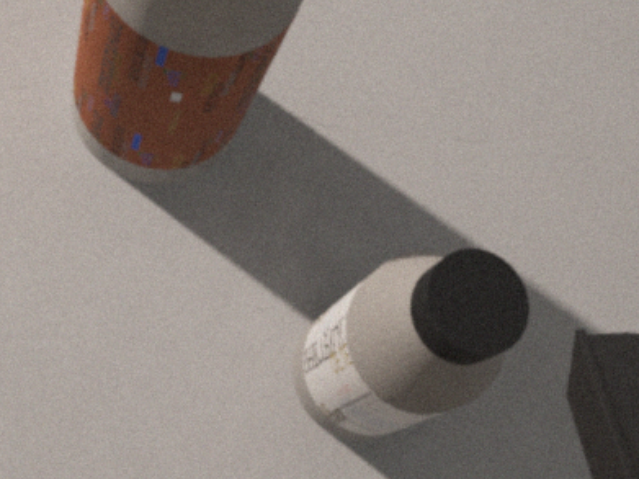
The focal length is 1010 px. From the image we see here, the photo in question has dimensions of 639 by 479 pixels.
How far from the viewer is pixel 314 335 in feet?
1.136

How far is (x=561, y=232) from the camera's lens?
0.417m

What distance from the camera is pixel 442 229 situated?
1.319 ft

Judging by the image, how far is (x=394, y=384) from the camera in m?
0.294

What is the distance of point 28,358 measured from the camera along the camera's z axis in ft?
1.126

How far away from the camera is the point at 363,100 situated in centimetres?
41.0

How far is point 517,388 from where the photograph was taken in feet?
1.281
